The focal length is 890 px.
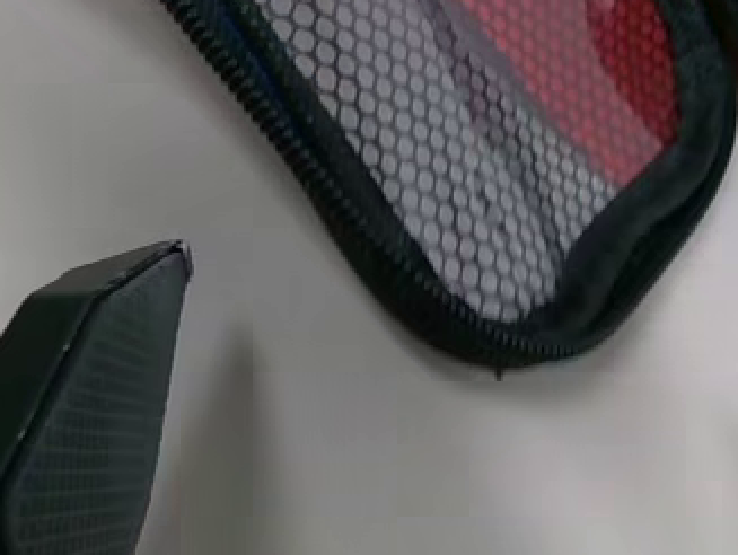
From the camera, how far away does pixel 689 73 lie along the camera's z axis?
201 millimetres

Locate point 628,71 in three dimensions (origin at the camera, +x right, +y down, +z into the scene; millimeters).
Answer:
(57, -46, 193)

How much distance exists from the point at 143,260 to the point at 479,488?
0.074m

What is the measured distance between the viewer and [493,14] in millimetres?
172

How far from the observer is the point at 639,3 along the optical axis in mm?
200

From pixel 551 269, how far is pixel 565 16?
6.1 centimetres

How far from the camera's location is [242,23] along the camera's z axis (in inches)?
5.15

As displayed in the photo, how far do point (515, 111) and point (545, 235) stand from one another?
0.025 metres

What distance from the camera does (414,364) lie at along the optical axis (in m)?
0.148

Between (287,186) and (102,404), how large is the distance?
7.9 centimetres

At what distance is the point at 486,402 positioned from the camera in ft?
0.498

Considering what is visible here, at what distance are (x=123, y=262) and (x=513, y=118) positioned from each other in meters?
0.094

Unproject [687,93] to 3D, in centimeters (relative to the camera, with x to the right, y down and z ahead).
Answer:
(7.2, -4.2, 19.9)

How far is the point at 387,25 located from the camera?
0.495ft

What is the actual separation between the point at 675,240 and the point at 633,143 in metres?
0.023

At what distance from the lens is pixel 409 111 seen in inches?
5.92

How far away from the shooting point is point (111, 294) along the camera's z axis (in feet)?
0.263

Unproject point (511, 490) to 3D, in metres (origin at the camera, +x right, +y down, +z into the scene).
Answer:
(0.022, 0.034, 0.146)
